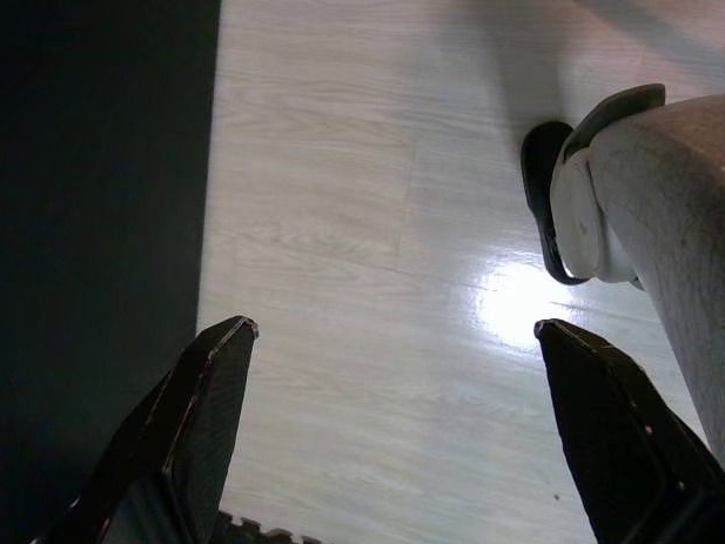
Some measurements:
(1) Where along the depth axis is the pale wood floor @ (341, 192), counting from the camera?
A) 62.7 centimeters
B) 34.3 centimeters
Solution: A)
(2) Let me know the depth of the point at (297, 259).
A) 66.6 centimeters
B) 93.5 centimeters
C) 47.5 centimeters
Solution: A)
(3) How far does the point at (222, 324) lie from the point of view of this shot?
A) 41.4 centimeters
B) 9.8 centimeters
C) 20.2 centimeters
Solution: B)
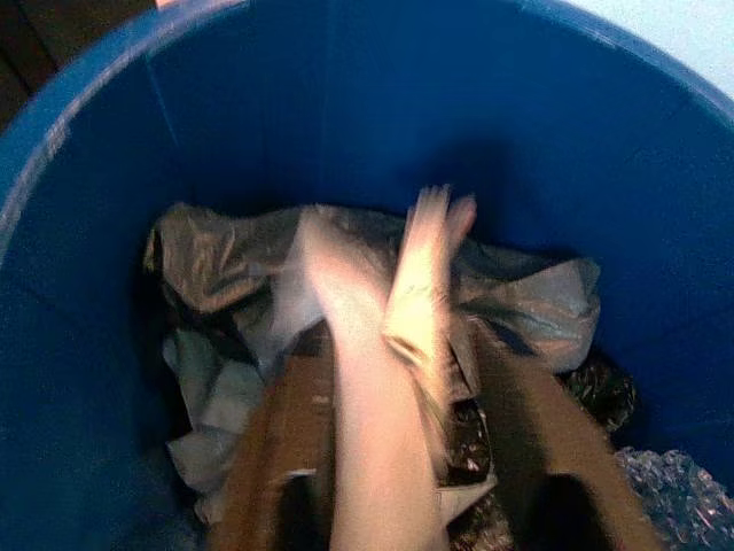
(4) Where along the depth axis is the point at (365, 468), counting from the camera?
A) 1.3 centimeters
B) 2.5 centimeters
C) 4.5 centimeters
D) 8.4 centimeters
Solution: D)
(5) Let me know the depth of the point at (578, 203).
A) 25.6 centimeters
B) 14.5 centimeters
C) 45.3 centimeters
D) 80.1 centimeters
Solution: A)
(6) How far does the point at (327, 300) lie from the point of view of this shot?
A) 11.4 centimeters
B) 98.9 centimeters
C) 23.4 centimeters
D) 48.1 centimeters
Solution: A)
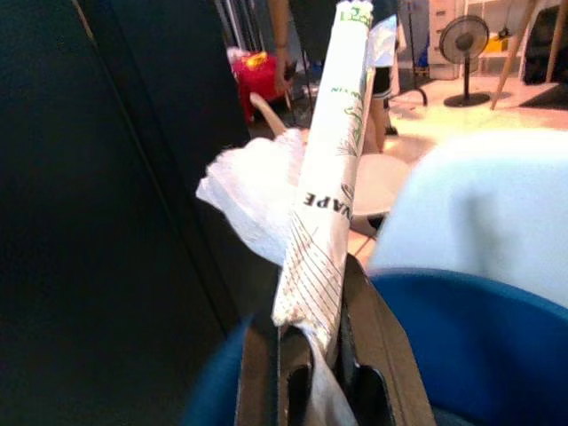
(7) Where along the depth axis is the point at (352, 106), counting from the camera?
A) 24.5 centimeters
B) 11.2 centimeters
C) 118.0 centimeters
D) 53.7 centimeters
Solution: B)
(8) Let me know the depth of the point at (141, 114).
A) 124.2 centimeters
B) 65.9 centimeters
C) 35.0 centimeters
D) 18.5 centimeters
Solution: B)
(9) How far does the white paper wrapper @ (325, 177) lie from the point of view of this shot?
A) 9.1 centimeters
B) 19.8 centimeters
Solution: A)
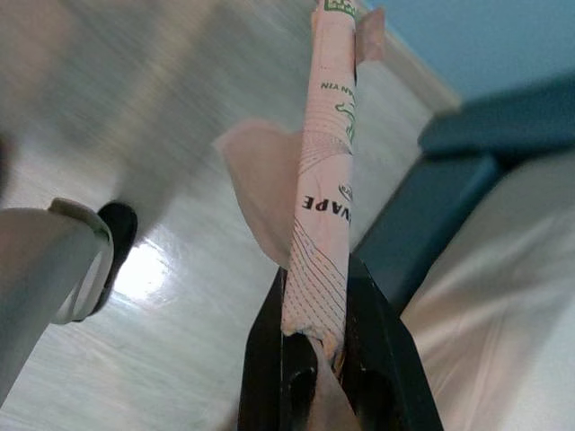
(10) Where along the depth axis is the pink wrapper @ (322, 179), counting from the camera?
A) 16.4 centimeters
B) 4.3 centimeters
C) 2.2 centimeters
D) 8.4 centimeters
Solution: D)
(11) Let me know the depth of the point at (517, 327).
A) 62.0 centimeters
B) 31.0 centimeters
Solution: B)
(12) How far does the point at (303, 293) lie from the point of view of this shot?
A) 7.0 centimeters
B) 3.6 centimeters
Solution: A)
